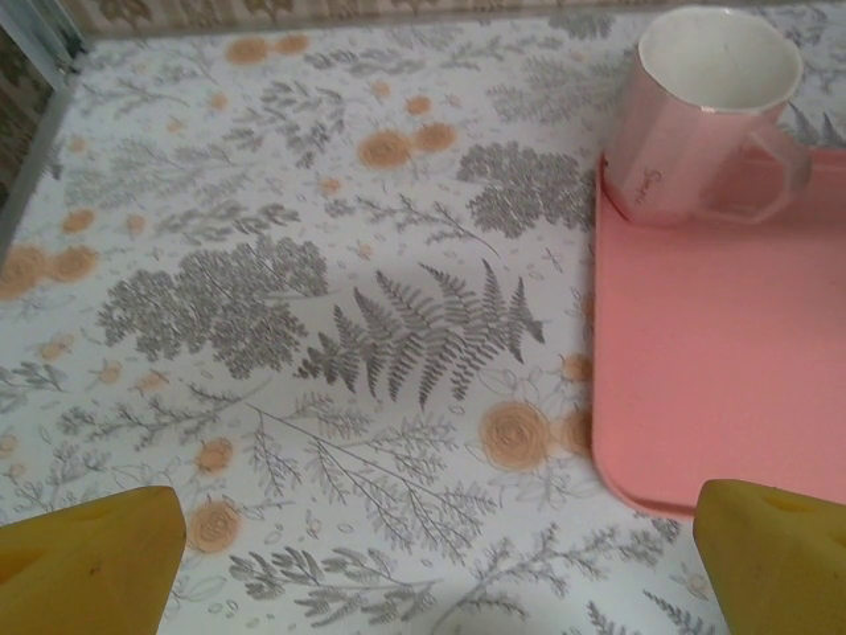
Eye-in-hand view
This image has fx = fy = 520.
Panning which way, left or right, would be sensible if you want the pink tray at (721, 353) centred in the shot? Right.
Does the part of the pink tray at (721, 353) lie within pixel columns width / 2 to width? Yes.
